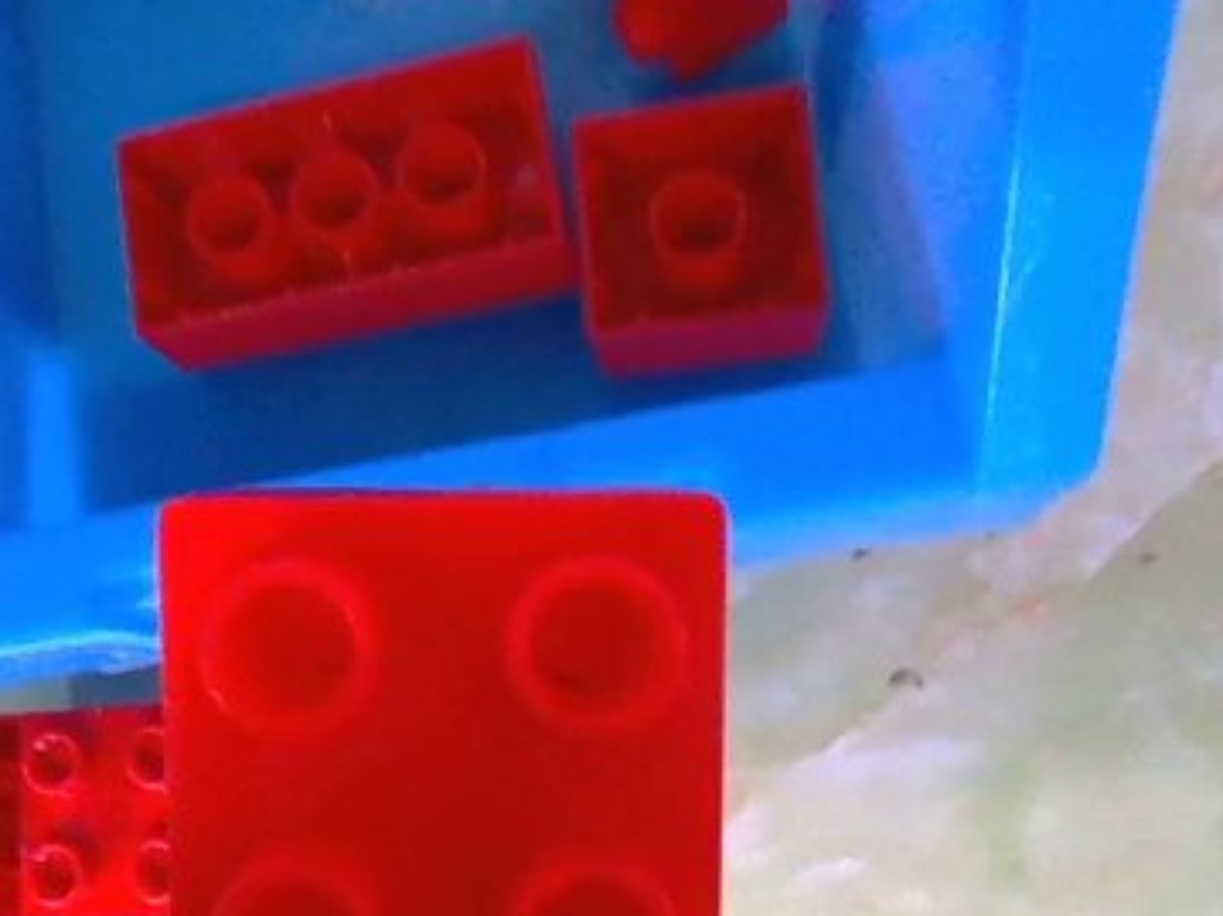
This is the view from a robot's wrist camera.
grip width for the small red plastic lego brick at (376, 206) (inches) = 1.4
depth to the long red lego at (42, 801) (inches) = 7.7
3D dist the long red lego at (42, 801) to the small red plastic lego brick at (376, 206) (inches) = 3.9
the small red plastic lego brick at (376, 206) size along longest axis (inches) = 2.5
